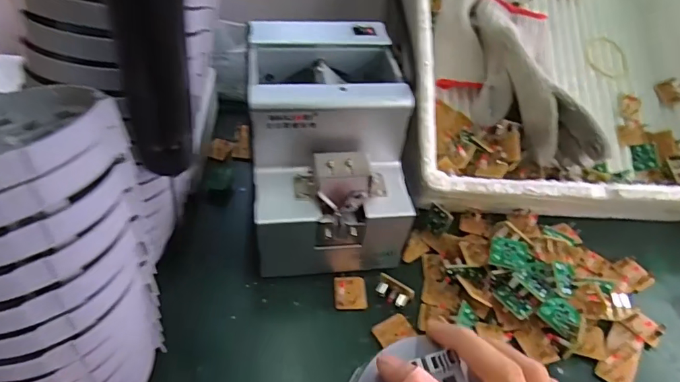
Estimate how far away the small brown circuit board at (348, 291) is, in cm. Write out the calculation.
Opposite edges: (333, 293), (366, 293)
True span ≈ 2.8 cm
Span in pixels = 366 − 333 = 33 px
Focal length ≈ 450 px
Distance = focal length × true span / span in pixels = 450 × 2.8 / 33 = 38.2 cm
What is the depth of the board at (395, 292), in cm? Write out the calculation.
Opposite edges: (379, 277), (414, 297)
True span ≈ 3.4 cm
Span in pixels = √((414 − 379)² + (297 − 277)²) = 40 px
Distance = focal length × true span / span in pixels = 450 × 3.4 / 40 = 38.2 cm
